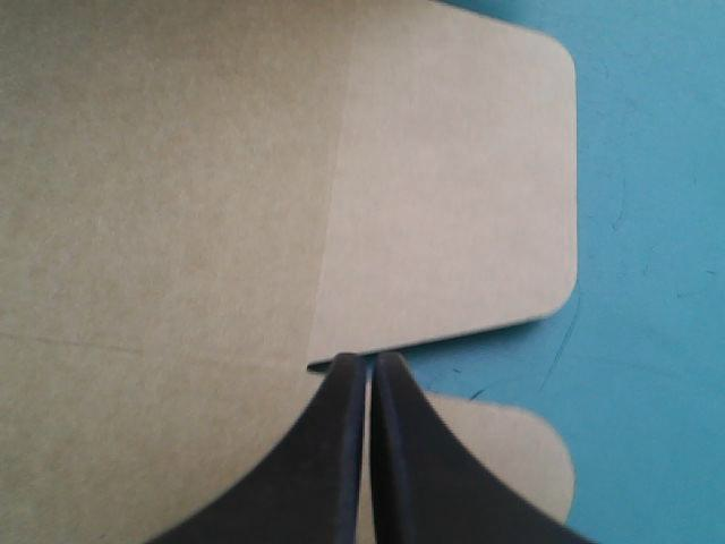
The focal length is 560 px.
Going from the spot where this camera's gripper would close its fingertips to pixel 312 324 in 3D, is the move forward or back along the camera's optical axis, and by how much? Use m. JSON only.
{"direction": "forward", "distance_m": 0.103}

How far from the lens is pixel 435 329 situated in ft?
0.739

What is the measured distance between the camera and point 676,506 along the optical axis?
0.660 feet

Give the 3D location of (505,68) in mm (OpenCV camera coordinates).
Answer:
(71, -87, 275)

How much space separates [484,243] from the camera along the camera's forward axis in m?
0.241

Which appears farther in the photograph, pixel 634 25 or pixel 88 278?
pixel 634 25

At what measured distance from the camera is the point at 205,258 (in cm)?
23.7

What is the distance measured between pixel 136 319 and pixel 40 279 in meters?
0.043

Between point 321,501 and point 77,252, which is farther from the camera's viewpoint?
point 77,252

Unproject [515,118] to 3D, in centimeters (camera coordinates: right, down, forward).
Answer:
(7.3, -6.0, 26.4)

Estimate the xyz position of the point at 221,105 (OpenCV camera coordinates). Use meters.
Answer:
(-0.063, -0.063, 0.254)

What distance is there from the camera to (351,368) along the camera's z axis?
10.8 centimetres

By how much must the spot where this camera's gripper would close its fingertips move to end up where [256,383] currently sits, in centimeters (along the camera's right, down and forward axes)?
(-4.2, 2.1, 9.4)

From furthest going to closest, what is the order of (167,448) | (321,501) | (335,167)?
(335,167)
(167,448)
(321,501)

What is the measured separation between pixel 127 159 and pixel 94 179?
0.016m

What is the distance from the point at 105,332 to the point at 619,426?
0.201m

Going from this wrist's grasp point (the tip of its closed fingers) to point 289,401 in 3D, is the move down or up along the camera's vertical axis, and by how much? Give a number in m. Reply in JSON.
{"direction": "down", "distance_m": 0.027}

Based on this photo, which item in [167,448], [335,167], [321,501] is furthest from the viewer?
[335,167]

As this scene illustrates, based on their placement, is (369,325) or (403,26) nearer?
(369,325)

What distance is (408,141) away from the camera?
25.8 cm

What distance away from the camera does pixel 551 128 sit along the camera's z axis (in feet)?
0.861

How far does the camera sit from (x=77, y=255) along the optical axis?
234mm

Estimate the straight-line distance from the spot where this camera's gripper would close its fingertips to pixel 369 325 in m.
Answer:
0.101

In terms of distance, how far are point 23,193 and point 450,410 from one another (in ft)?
0.645

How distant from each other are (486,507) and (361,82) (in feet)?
0.754

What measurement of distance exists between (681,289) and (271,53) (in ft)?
0.690

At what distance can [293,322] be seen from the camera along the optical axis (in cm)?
22.7
